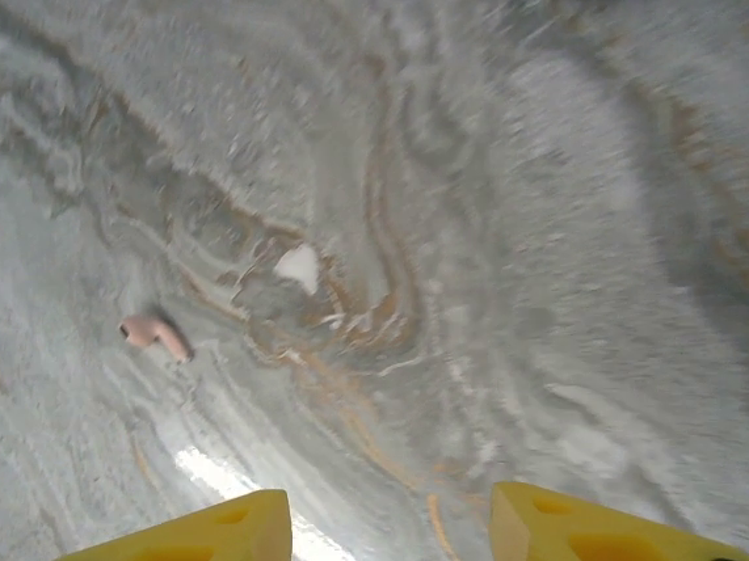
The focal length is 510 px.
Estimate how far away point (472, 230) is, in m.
0.197
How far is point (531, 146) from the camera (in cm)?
19.4
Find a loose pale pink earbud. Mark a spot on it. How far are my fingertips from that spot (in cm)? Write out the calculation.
Where the fingertips would meet: at (389, 508), depth ≈ 9.4 cm
Loose pale pink earbud: at (156, 334), depth ≈ 22.3 cm
Forward = object depth - fingertip depth = 22.3 - 9.4 = 12.9 cm
Right of the fingertips ≈ -10.0 cm
Down from the fingertips ≈ -2.6 cm
Distance = √(forward² + right² + down²) = √(12.9² + (-10.0)² + (-2.6)²) = 16.5 cm
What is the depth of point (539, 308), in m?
0.189
